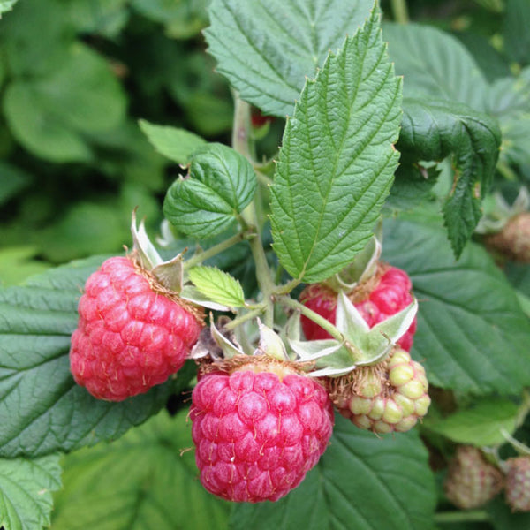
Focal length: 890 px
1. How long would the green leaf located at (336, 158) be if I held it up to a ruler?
about 1.5 in
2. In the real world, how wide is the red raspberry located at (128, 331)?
about 0.8 in
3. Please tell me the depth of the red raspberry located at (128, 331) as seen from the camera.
about 5.0 in
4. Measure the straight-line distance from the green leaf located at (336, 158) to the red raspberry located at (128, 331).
about 1.5 in
